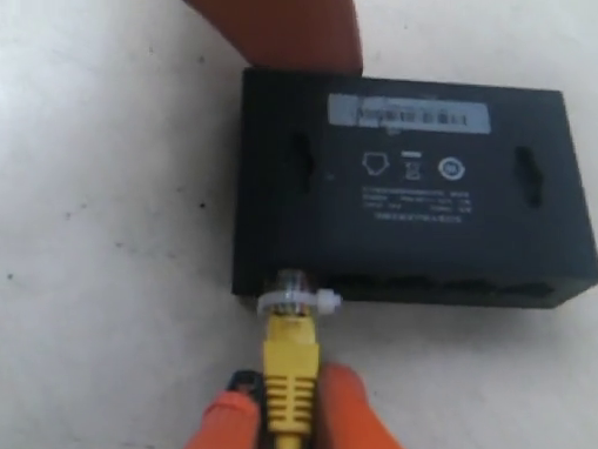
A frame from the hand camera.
The three-part move needed to put the fingertips on the white label at 430,115 is 0.033 m right, 0.055 m up and 0.037 m forward.
In the gripper's forward direction, the gap from the tips to the black network box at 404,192 measures 0.021 m.
Aligning the claw with the black network box in the gripper's frame takes 0.025 m right and 0.041 m up.
